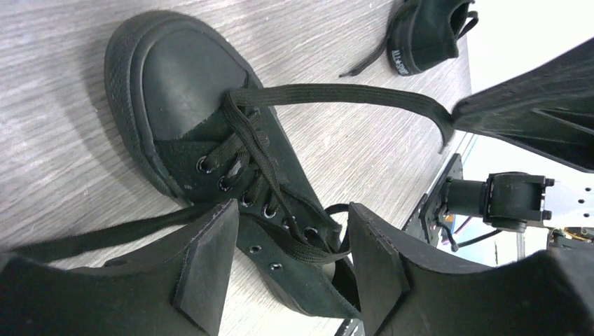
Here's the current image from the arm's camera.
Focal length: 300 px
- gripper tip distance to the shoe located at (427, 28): 0.31 metres.
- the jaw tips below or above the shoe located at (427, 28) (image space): Below.
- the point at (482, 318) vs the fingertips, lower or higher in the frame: Lower.
